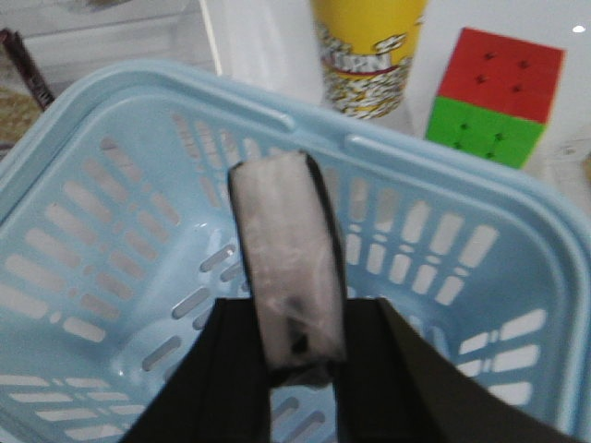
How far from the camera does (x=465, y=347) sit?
334mm

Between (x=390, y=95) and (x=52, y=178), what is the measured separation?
1.040 feet

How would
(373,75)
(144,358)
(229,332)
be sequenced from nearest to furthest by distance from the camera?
(229,332), (144,358), (373,75)

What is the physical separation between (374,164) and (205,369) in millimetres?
195

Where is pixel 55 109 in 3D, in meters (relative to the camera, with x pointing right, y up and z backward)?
(-0.139, 0.060, -0.270)

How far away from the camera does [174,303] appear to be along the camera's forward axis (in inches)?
15.80

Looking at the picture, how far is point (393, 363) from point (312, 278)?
0.074 ft

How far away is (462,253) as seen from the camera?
28.8 cm

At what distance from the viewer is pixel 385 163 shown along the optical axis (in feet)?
0.838

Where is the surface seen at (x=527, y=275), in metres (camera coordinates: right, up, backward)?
(0.127, -0.035, -0.248)

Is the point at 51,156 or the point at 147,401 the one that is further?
the point at 147,401

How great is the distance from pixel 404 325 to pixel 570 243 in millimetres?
160

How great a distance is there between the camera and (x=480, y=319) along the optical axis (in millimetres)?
315

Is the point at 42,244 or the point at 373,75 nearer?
the point at 42,244

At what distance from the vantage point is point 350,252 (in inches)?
14.61

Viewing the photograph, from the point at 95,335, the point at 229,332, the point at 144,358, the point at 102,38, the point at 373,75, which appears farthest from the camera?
the point at 102,38

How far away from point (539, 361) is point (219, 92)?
0.726 ft

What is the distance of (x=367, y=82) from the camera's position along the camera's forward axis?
0.425m

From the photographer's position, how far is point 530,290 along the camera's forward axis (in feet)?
0.810

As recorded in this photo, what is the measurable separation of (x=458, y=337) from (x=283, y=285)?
30.2 cm

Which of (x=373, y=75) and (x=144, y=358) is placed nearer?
(x=144, y=358)

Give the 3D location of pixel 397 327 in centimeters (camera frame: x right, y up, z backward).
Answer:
(2.2, -2.5, -9.6)

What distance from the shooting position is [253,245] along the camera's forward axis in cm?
9.6
